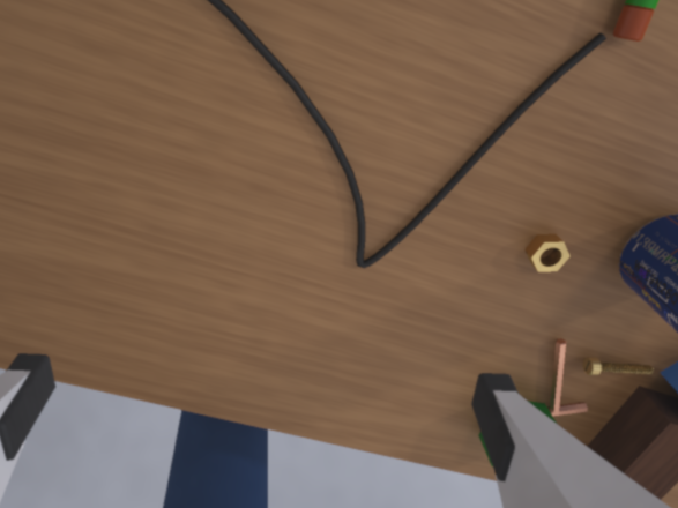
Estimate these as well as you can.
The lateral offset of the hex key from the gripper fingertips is 17 cm to the right.
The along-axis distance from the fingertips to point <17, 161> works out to 18 cm.
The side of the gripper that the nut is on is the right.
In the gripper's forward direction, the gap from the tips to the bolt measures 19 cm.
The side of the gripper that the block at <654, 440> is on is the right.
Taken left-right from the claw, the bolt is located 20 cm to the right.
